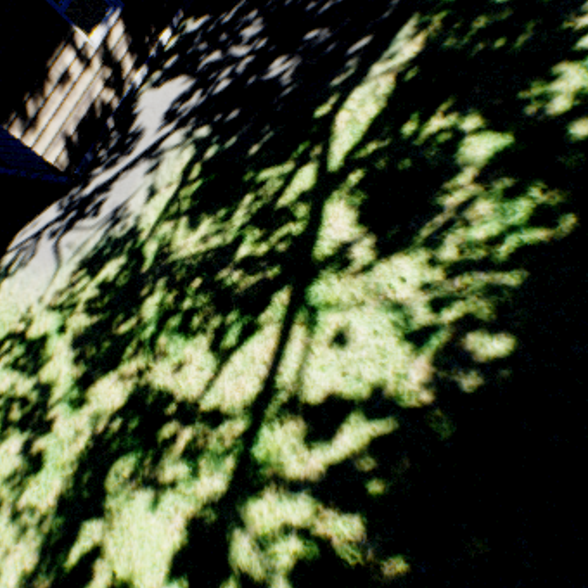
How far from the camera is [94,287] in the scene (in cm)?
765

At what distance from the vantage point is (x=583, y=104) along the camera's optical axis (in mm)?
5069

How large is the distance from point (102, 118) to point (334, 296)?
6.29m

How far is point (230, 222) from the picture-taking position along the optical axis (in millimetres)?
6774

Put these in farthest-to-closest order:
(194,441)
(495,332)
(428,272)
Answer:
(194,441), (428,272), (495,332)

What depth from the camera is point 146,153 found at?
8602 mm

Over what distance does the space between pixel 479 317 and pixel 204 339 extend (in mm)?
2875

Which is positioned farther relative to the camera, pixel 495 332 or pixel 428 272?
pixel 428 272

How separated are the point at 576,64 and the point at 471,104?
0.94 meters

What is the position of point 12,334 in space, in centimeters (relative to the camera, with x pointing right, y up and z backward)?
(-434, -62, -820)

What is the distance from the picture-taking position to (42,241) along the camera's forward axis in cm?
906

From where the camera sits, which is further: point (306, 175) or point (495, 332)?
point (306, 175)

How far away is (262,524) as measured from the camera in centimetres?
484

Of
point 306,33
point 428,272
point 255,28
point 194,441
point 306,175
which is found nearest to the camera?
point 428,272

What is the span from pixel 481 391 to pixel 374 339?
1.00m

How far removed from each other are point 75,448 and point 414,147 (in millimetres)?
5077

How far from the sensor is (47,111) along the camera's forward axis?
859 centimetres

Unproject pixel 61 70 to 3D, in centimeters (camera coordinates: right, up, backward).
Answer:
(-389, 375, -861)

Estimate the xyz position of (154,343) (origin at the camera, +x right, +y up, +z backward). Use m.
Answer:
(-1.67, -0.57, -6.50)

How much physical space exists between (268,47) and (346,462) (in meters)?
6.21

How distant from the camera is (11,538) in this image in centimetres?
626

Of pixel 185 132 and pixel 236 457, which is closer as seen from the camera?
pixel 236 457

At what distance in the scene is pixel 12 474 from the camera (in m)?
6.74
